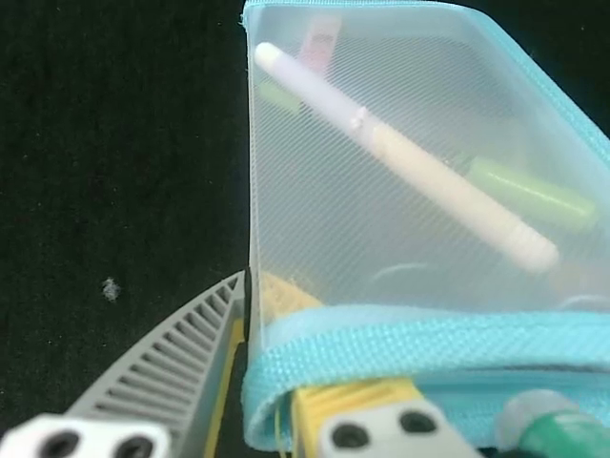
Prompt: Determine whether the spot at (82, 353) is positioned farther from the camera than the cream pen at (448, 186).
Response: yes

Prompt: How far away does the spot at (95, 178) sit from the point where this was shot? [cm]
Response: 24.6 centimeters

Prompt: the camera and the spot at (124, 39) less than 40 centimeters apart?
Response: yes

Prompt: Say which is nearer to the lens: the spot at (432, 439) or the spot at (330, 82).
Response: the spot at (432, 439)

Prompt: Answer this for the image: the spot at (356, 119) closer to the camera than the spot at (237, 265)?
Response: yes

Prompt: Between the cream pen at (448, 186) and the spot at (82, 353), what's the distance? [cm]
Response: 21.2 centimeters

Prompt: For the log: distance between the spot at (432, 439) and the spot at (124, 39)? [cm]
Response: 26.6 centimeters

